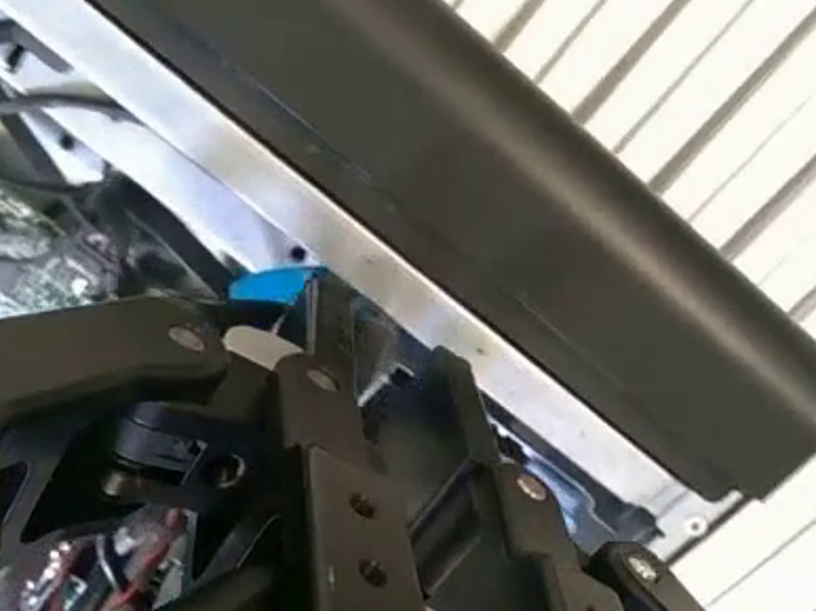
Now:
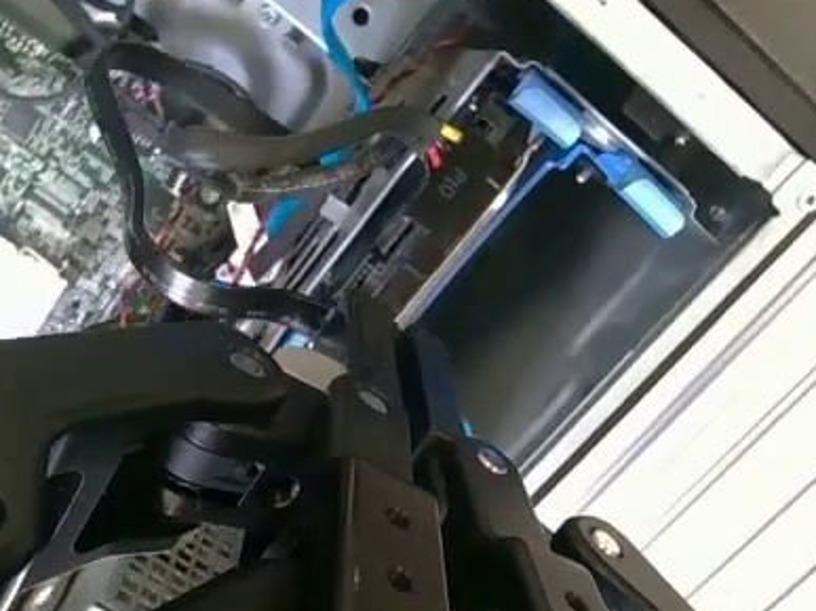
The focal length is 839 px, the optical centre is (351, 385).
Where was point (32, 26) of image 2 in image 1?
[18, 190]
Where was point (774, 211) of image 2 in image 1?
[660, 533]
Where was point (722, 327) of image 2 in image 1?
hidden
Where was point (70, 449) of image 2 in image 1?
on the gripper
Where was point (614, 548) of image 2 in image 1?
on the gripper
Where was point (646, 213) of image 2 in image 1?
hidden
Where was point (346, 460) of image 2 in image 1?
on the gripper
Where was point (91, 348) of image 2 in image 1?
on the gripper
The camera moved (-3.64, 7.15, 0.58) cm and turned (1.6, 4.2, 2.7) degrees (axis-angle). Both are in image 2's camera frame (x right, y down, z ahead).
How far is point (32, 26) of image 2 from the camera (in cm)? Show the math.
In image 1: (18, 190)
Lens distortion: small
With the camera's turn undone = (18, 190) rotated by (-1.6, -4.2, -2.7) degrees = (-62, 226)
Disparity in y = 226 − 26 = 200 px
Pixels from centre = 226 − 385 = -159 px
Depth = (focal length × move down − pixels from centre × move ahead) ÷ disparity = (839 × 7.15 − (-159) × 0.58) ÷ 200 = (5998.85 − (-92.22)) ÷ 200 = 6091.07 ÷ 200 = 30.5 cm
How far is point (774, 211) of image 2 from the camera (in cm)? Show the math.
In image 1: (660, 533)
Lens distortion: small
With the camera's turn undone = (660, 533) rotated by (-1.6, -4.2, -2.7) degrees = (600, 540)
Disparity in y = 540 − 211 = 329 px
Pixels from centre = 540 − 385 = 155 px
Depth = (focal length × move down − pixels from centre × move ahead) ÷ disparity = (839 × 7.15 − 155 × 0.58) ÷ 329 = (5998.85 − 89.9) ÷ 329 = 5908.95 ÷ 329 = 18.0 cm
